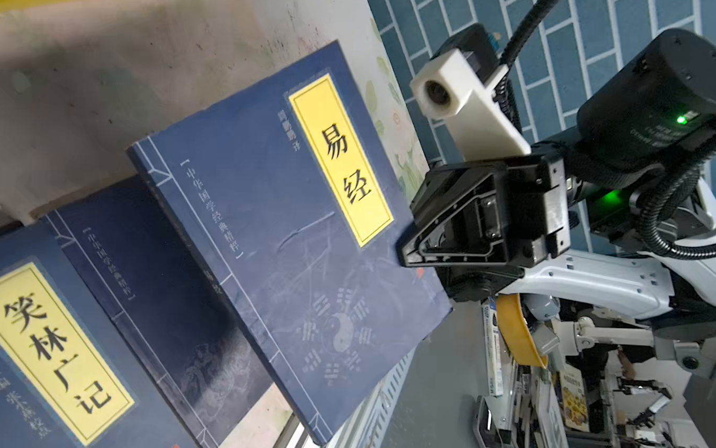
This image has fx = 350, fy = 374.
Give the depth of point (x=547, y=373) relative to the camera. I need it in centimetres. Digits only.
125.1
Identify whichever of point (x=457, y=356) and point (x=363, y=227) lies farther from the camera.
point (x=457, y=356)
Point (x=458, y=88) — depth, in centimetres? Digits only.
22.9
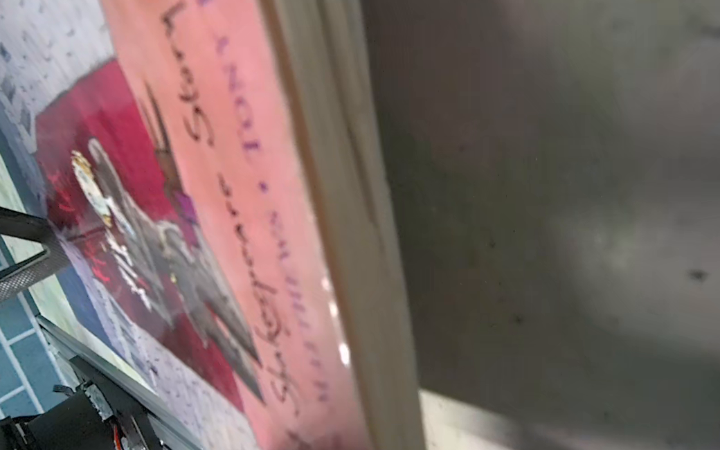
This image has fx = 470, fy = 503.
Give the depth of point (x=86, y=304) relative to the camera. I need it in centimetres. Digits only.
24.1
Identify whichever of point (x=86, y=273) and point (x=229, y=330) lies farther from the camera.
point (x=86, y=273)
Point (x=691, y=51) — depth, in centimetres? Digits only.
5.5
